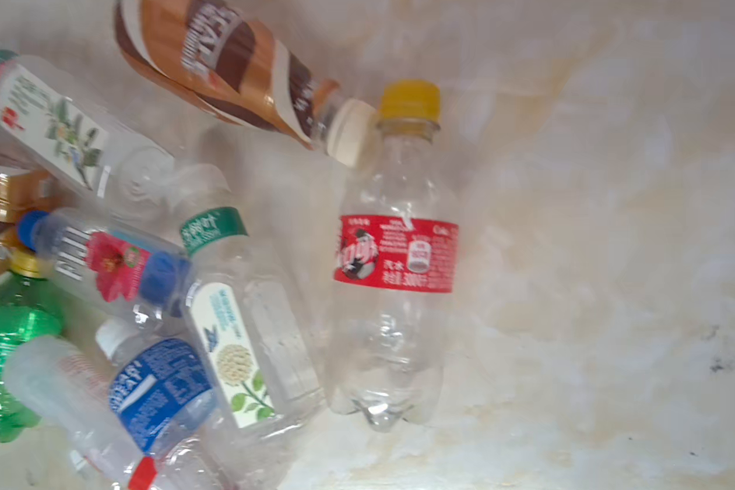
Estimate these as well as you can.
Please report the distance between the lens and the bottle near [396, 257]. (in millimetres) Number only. 180
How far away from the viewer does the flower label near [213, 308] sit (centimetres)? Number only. 22.2
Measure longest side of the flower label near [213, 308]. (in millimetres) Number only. 78
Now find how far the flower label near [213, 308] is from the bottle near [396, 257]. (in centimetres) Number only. 10.6
